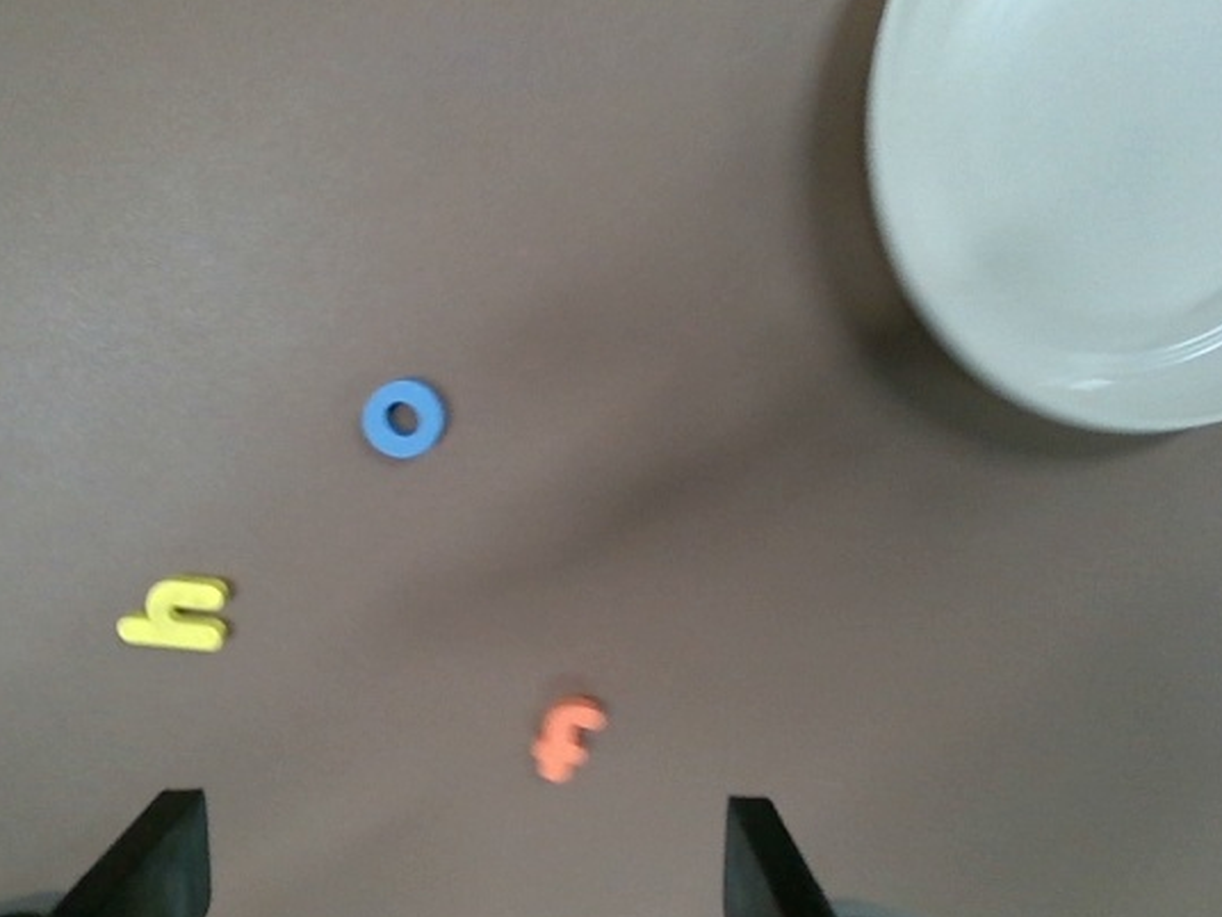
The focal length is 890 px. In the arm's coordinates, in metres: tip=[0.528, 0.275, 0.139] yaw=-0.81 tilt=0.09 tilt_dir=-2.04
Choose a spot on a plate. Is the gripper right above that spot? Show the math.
Plate: pixel (1061, 103)
Where the gripper would land: (484, 586)
Offset right in the picture ≈ 0.184 m
Offset up in the picture ≈ 0.154 m
Picture right, in the arm's axes = (cos(yaw), sin(yaw)) = (cos(-0.81), sin(-0.81)) = (0.689, -0.724)
Picture up, in the arm's axes = (-sin(yaw), cos(yaw)) = (0.724, 0.689)
Move = offset right × picture right + offset up × picture up = 0.184 × (0.689, -0.724) + 0.154 × (0.724, 0.689) = (0.238, -0.027) m
New position = tip + move = (0.528, 0.275) + (0.238, -0.027) = (0.766, 0.248) m
Length of the move = √(0.238² + (-0.027)²) = 0.240 m
Lined up (within 0.02 m)? 0.240 ≥ 0.02, so no
